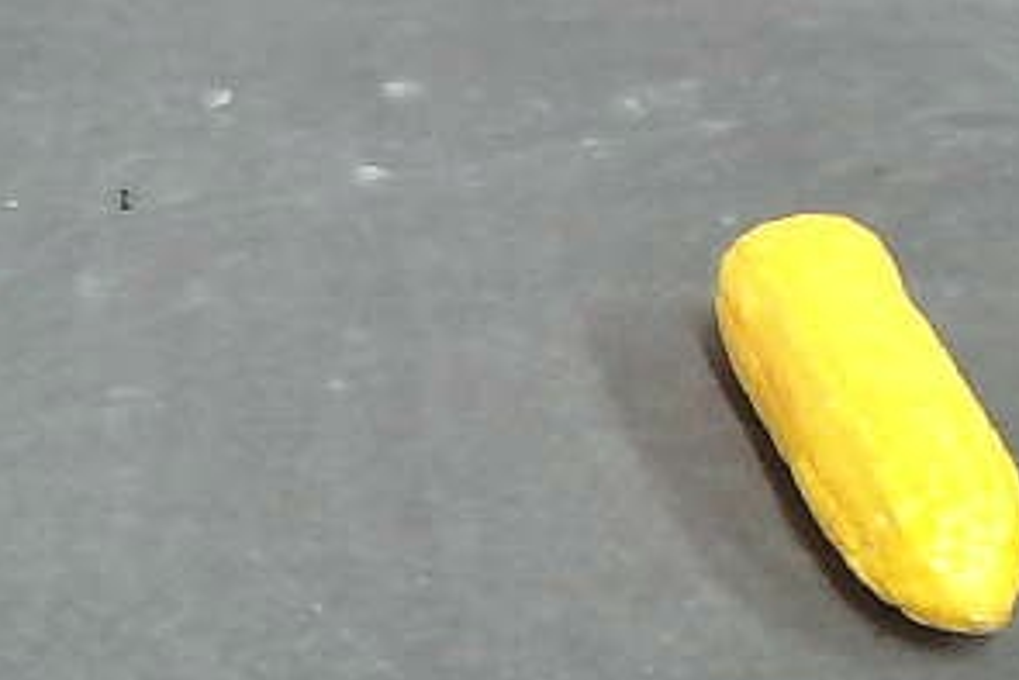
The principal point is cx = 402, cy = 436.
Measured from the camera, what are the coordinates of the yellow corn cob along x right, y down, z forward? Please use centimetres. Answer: (9.5, -0.2, 31.2)
